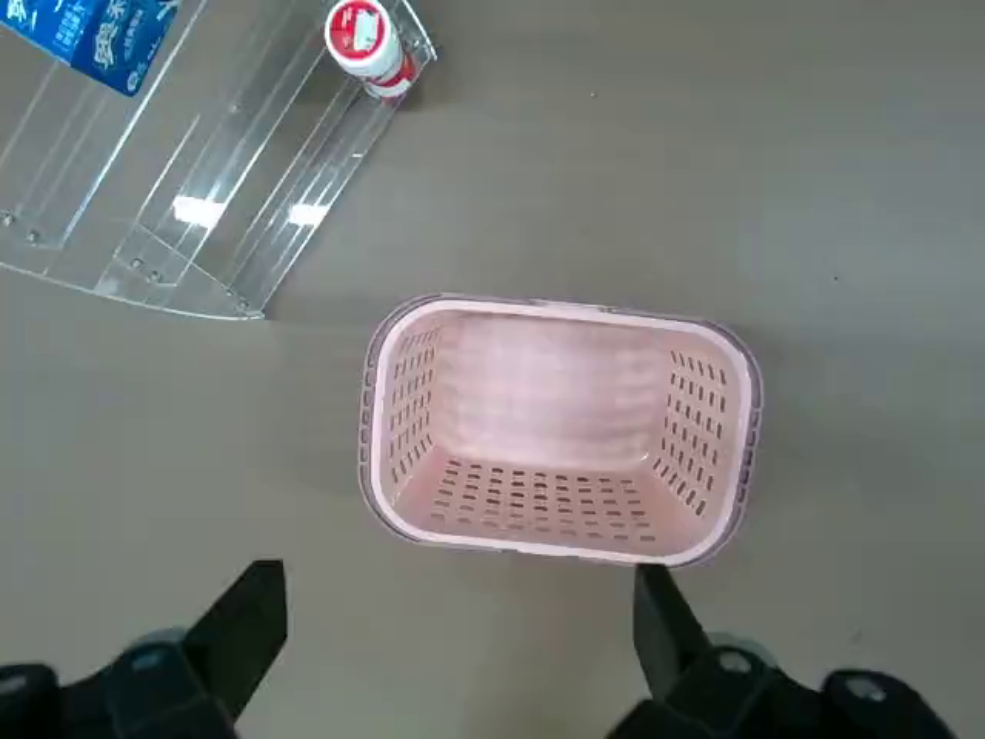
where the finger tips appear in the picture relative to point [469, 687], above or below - above
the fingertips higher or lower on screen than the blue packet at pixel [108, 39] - lower
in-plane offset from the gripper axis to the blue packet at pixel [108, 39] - left 23 centimetres, up 23 centimetres
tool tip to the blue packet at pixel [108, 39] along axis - 23 centimetres
